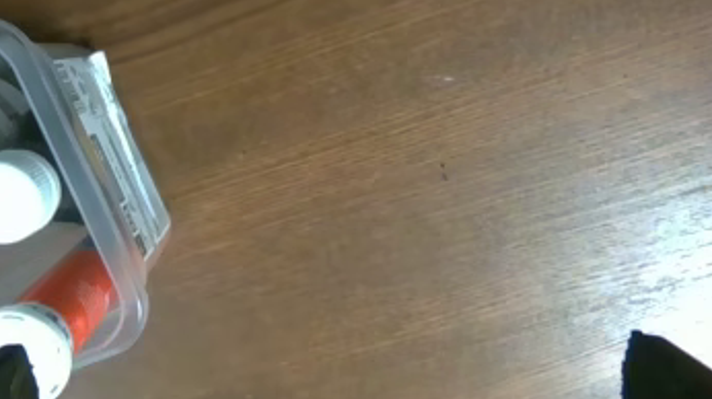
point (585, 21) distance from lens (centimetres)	31.7
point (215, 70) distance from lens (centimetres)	31.9
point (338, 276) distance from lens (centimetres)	34.8
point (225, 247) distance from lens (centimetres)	34.3
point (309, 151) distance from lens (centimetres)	33.0
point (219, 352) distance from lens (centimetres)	35.8
